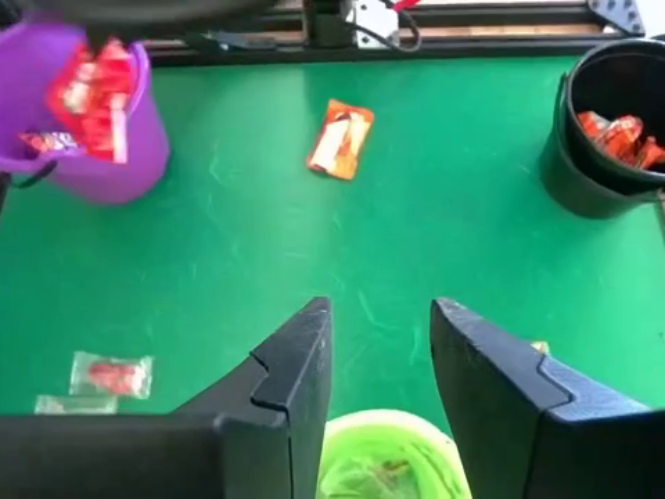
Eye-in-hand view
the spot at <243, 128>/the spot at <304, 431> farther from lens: The spot at <243, 128>.
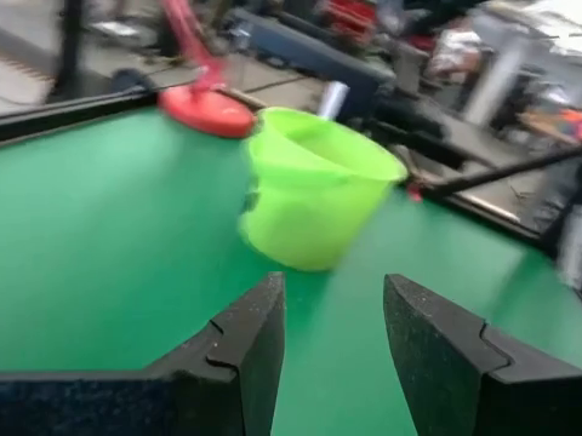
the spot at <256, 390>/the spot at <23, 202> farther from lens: The spot at <23, 202>.
